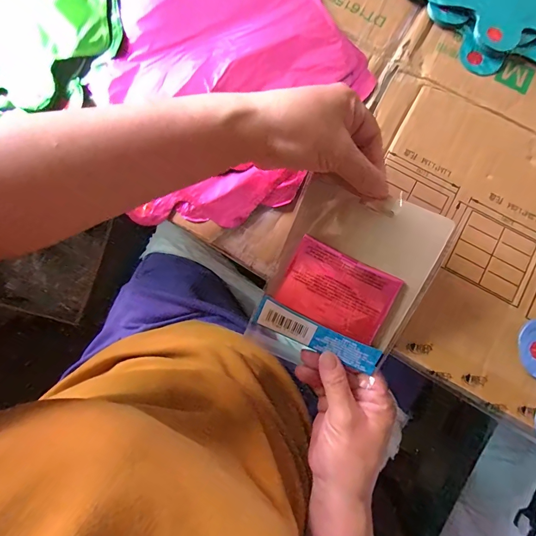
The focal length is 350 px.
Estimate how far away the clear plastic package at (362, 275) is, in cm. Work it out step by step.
Edge pixels: (357, 196), (290, 363)
True size ≈ 14.9 cm
Size in pixels = √((357 − 290)² + (363 − 196)²) = 180 px
Distance = focal length × true size ÷ size in pixels = 350 × 14.9 ÷ 180 = 29.0 cm
